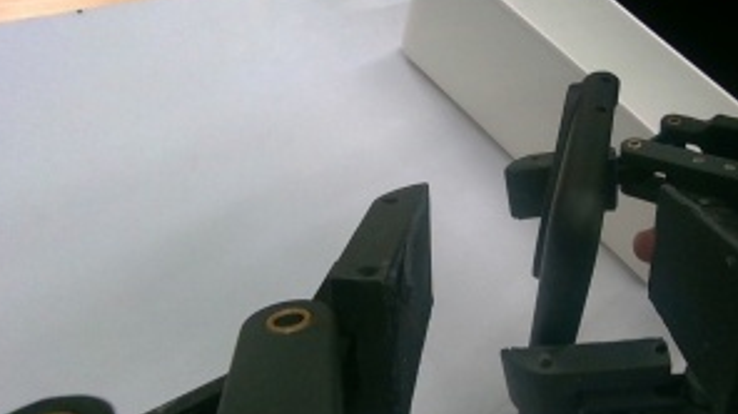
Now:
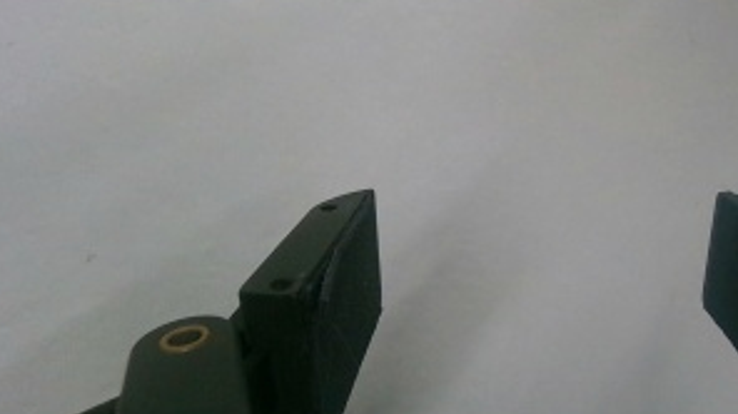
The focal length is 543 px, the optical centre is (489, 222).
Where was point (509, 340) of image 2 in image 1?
out of view
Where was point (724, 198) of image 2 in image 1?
on the gripper
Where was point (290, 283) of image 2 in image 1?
on the gripper
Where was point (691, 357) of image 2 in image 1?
out of view
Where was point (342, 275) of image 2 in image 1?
on the gripper
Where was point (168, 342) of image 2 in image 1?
on the gripper
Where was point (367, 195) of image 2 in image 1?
on the gripper
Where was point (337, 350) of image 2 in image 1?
on the gripper
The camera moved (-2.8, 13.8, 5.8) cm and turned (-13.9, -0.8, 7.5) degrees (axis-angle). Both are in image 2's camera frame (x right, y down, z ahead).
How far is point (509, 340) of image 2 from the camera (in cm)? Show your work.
In image 1: out of view, so can't triangulate
Depth ≈ 14.9 cm
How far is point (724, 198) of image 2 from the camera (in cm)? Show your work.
In image 1: it moves with the camera, so can't triangulate
Depth ≈ 10.4 cm
